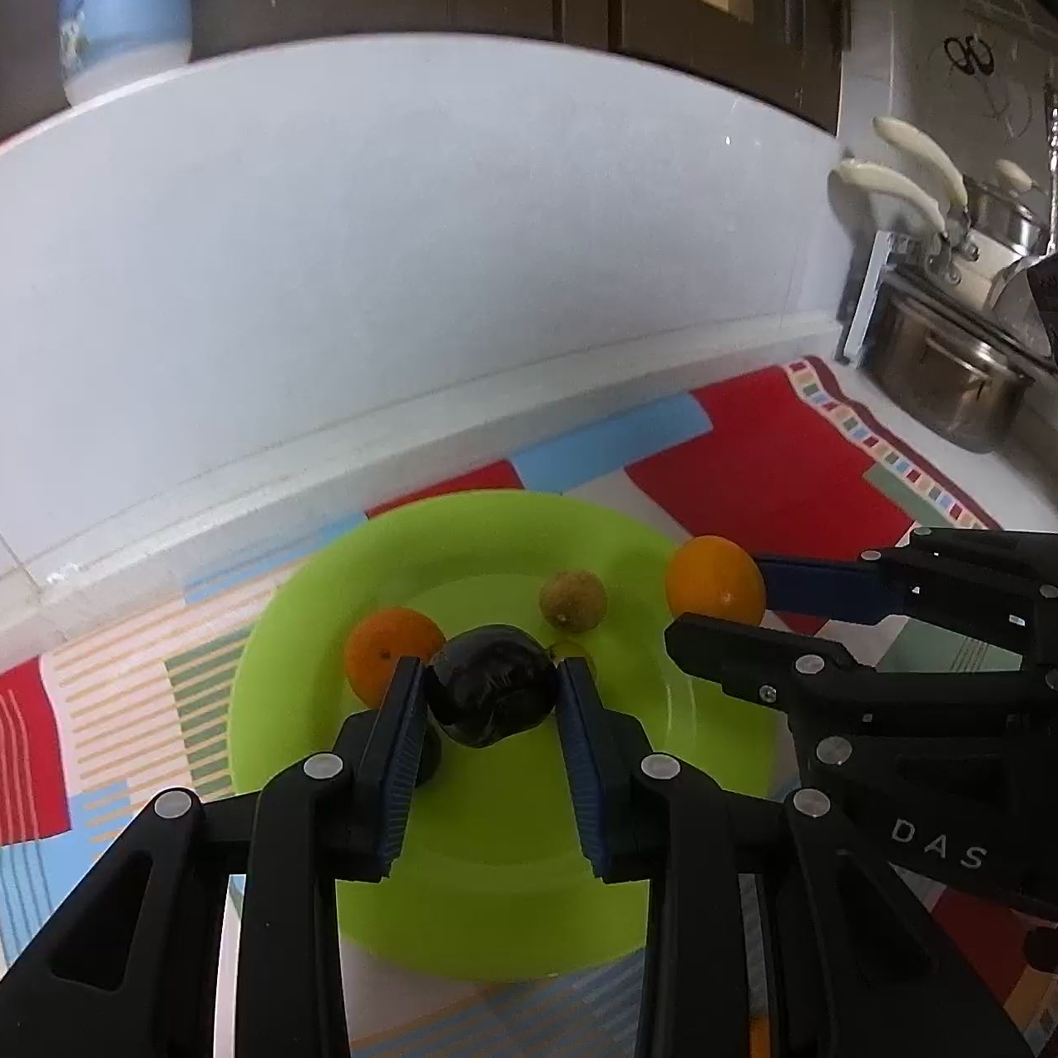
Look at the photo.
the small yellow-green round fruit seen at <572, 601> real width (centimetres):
2.9
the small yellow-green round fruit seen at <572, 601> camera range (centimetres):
20.8
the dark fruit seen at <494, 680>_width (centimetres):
2.9
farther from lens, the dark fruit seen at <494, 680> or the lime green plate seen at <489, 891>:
lime green plate
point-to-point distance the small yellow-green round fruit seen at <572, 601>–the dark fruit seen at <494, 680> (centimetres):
11.0
